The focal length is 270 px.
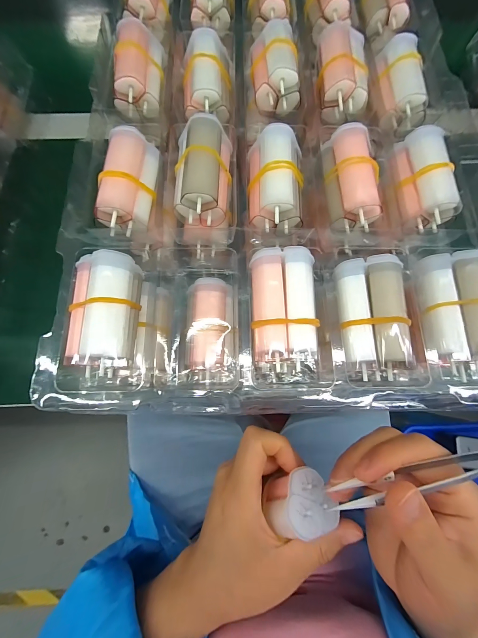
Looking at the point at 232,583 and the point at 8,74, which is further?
the point at 8,74

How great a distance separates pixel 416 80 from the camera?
0.650ft

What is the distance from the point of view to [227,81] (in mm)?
209

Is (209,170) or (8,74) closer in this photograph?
(209,170)

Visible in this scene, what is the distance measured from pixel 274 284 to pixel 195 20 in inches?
10.27

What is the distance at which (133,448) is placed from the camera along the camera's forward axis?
385 millimetres

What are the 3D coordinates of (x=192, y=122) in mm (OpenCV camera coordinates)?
(-32, -133, 179)

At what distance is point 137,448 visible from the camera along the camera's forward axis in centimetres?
38.3

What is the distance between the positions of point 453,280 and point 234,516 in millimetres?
192

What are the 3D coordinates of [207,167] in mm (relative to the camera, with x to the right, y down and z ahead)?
(-20, -98, 172)

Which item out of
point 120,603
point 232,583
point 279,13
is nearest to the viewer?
point 232,583

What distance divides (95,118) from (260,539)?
0.309 metres

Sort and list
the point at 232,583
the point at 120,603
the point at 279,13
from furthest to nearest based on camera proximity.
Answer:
1. the point at 279,13
2. the point at 120,603
3. the point at 232,583

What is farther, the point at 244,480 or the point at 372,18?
the point at 372,18

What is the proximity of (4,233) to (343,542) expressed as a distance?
0.386 m

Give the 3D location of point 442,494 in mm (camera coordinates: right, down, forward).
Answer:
(113, 97, 147)

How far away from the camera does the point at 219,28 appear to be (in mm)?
236

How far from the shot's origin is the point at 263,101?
0.205 metres

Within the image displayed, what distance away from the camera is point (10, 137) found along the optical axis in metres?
0.291

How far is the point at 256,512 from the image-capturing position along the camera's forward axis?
0.537 feet

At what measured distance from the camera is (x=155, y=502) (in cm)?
34.3

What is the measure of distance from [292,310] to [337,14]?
0.272 meters

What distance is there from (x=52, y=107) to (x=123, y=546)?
0.481 meters
